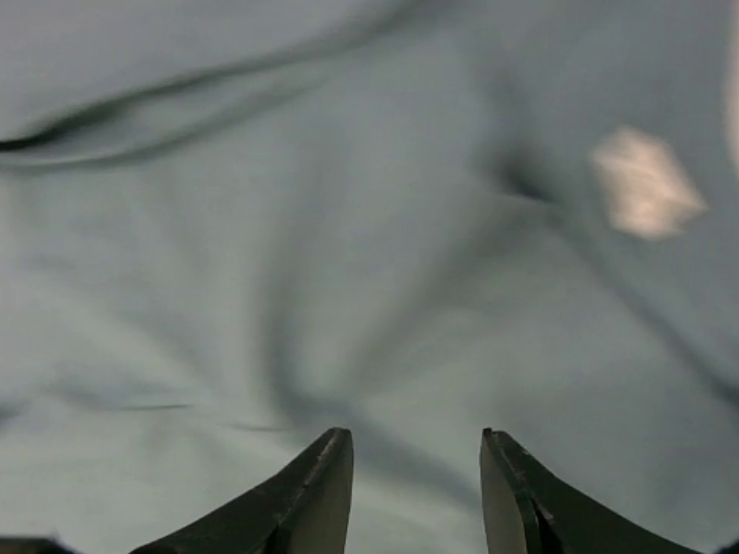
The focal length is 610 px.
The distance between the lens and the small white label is 18.9 centimeters.
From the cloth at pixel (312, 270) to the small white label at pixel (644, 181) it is 11.5 centimeters.
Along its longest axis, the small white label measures 3.7 centimeters.
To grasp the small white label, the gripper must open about 2.6 centimeters.
